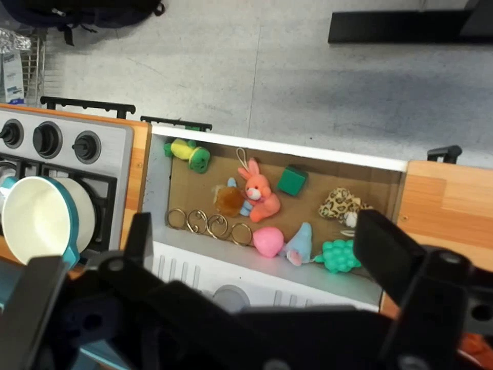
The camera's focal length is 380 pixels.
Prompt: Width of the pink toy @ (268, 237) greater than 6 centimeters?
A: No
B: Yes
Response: A

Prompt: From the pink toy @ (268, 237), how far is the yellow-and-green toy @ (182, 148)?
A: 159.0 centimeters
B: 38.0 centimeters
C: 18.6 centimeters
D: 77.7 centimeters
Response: C

